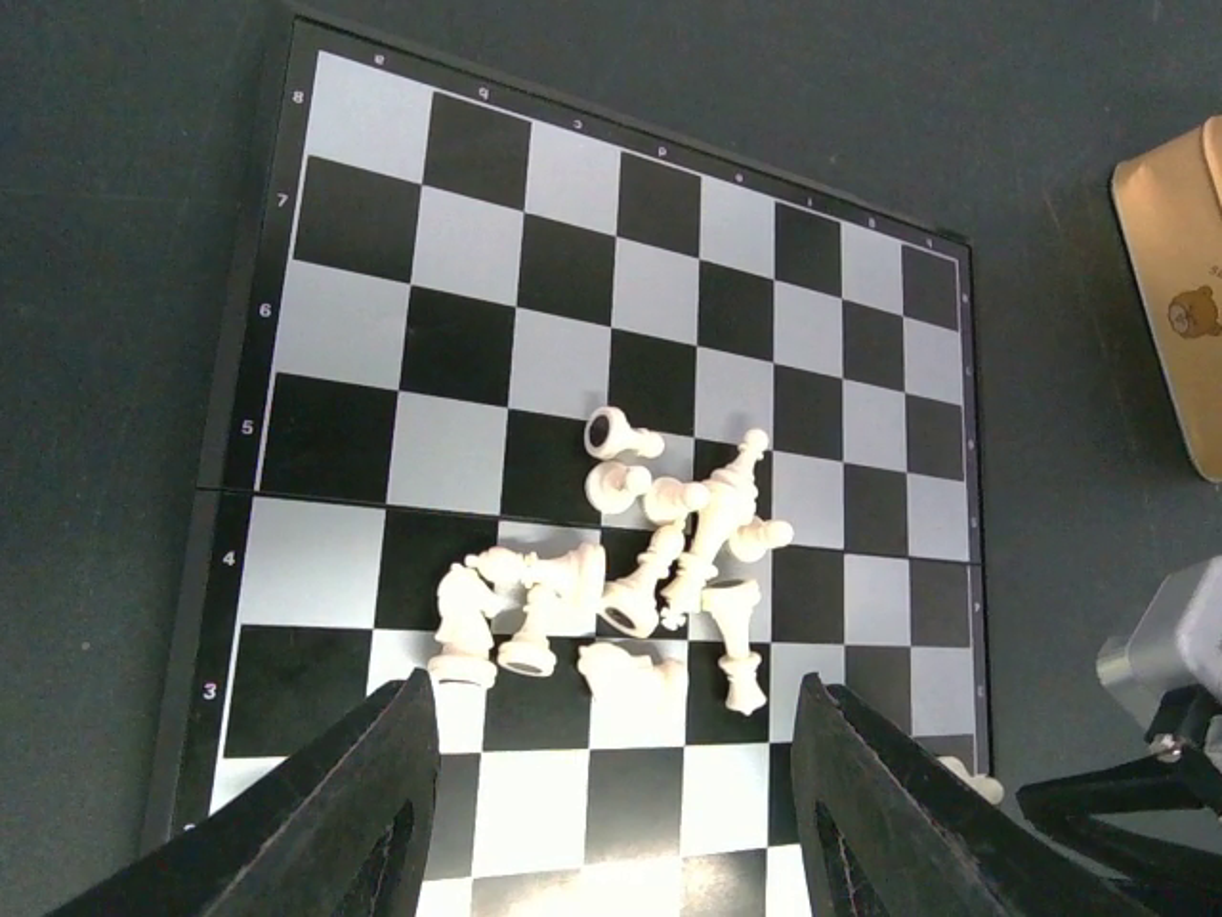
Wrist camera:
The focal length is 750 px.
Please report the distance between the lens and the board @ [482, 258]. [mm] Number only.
224
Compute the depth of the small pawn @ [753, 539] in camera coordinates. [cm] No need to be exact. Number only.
24
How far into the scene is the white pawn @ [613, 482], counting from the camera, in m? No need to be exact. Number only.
0.22
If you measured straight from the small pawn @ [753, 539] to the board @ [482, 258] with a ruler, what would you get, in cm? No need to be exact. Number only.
12
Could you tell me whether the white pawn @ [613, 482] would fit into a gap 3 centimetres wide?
Yep
